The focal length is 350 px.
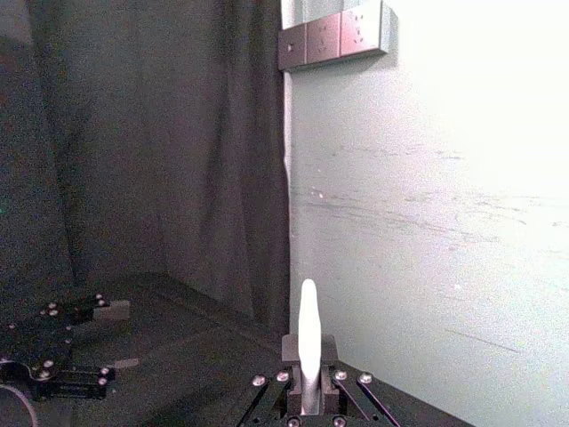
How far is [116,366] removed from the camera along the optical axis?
0.296 metres

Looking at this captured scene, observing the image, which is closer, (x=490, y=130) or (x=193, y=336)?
(x=193, y=336)

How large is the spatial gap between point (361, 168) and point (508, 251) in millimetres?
316

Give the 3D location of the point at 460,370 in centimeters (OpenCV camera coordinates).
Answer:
(33.8, 29.9, 66.3)

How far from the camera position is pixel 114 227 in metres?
0.754

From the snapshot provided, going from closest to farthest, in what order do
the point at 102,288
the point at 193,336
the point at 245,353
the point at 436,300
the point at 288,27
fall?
the point at 245,353, the point at 193,336, the point at 436,300, the point at 102,288, the point at 288,27

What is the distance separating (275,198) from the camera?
0.864 metres

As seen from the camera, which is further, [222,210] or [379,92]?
[222,210]

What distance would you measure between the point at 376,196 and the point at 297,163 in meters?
0.229

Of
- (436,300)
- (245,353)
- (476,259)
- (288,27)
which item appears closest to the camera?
(245,353)

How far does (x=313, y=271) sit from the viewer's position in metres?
0.879

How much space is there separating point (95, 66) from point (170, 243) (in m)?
0.399

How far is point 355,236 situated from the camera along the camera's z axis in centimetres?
78.5

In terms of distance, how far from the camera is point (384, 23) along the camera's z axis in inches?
25.69

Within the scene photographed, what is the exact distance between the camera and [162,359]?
47.5 centimetres

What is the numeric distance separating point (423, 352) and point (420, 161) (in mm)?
386

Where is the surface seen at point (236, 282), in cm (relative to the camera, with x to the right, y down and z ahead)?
(-12.3, 17.5, 89.7)

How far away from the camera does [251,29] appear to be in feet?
2.627

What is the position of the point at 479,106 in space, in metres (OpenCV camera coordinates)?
(0.331, -0.183, 0.588)

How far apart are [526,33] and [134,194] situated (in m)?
0.771

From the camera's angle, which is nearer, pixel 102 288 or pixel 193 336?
pixel 193 336

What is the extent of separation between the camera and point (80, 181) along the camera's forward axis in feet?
2.280

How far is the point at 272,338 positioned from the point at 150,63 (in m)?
0.592
